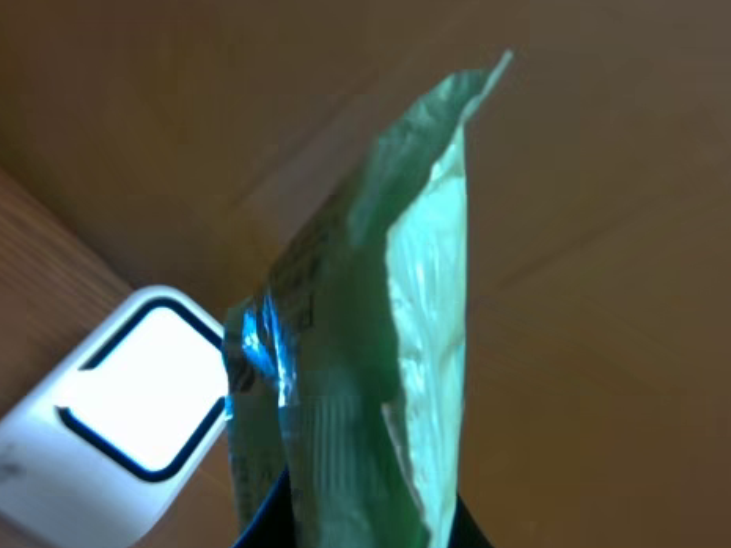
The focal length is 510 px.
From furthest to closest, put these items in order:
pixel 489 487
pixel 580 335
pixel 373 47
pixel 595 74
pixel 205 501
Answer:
pixel 489 487
pixel 205 501
pixel 580 335
pixel 373 47
pixel 595 74

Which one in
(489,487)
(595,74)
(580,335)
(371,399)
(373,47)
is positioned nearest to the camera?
(371,399)

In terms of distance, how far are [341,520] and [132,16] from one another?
31.9cm

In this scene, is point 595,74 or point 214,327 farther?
point 214,327

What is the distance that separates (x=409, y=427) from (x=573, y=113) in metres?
0.24

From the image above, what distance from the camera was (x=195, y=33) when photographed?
0.940 ft

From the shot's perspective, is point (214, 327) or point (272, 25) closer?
point (272, 25)

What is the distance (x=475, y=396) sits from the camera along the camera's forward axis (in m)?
0.35

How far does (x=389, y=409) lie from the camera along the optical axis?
0.201 feet

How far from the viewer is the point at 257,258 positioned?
1.143 ft

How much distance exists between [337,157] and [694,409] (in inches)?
10.68

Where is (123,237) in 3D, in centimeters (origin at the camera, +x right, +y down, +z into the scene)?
(-17.5, -2.6, 37.1)

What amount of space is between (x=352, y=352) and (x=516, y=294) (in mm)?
265

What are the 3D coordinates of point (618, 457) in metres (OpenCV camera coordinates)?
(0.175, 0.127, 0.346)

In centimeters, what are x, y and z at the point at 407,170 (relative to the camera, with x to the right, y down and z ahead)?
(0.6, -1.4, 7.1)

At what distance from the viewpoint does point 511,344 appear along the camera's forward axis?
0.33 m

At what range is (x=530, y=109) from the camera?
258 mm

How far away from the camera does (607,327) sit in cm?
30.5

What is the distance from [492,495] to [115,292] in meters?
0.32

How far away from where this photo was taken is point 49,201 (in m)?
0.36

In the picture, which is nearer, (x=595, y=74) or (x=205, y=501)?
(x=595, y=74)

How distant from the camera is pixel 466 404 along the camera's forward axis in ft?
1.18

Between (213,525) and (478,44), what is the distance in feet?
1.07
